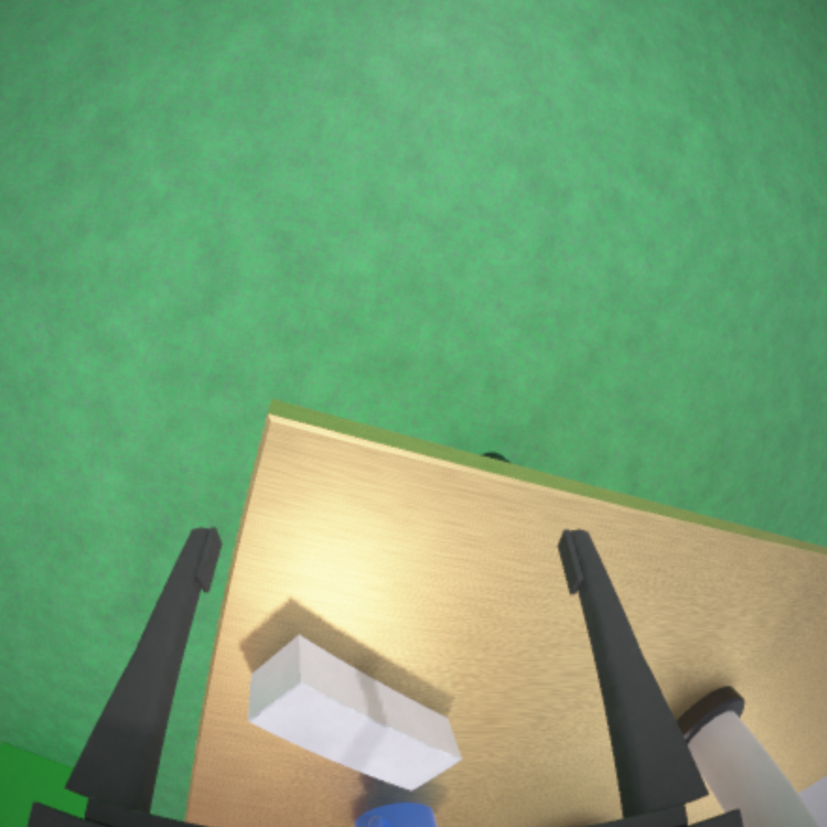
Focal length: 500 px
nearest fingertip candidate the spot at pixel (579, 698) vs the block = block
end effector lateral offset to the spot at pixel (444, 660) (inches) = 1.3 to the right
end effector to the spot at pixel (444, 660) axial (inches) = 1.0
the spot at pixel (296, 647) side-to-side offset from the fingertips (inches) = 1.8 to the left
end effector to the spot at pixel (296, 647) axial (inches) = 0.6
